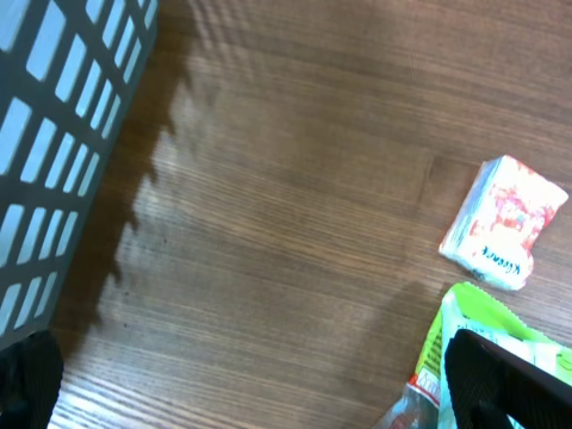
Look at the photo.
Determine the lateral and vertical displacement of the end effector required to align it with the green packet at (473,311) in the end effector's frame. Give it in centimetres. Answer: 14.5 centimeters to the right / 9.8 centimeters down.
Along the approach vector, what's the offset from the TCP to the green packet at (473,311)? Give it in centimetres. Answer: Roughly 13.2 centimeters.
